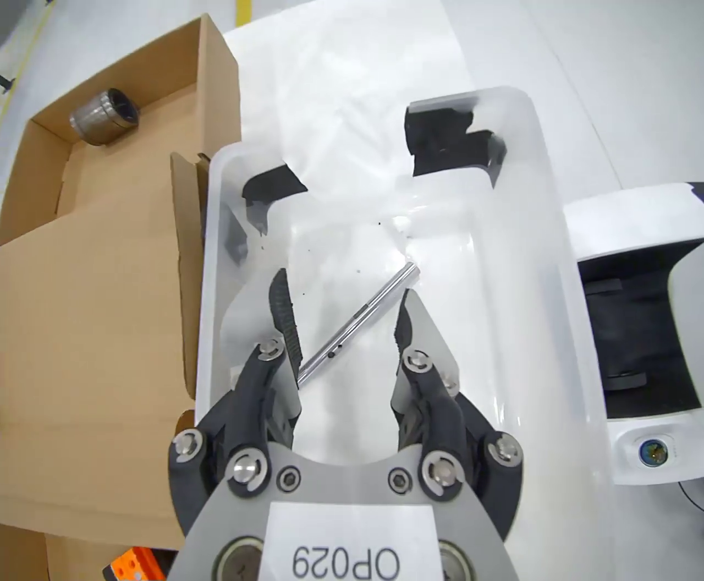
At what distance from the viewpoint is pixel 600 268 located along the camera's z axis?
0.50m

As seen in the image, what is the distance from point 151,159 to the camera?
0.33m

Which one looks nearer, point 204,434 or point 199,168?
point 204,434

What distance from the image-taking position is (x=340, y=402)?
21.7 cm

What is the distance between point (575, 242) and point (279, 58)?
23.59 inches

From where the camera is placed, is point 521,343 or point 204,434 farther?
point 521,343

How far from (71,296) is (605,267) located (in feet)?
2.70

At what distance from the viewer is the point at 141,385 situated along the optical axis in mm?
210

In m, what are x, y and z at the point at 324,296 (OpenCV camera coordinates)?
(-0.013, 0.001, 0.239)

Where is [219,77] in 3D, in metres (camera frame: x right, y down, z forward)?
(-0.131, -0.236, 0.275)

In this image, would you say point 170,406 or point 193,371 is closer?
point 193,371

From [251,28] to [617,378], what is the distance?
0.89 m

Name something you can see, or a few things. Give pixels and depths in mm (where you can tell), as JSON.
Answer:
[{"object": "clear tray", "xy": [556, 246]}, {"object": "metal rod", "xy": [361, 322], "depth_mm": 227}]

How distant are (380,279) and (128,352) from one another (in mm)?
223

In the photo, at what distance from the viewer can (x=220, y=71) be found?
27.9 cm

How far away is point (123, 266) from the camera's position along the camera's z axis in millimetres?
228

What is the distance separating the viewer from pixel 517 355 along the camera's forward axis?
198 mm

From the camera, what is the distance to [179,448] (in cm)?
7.2
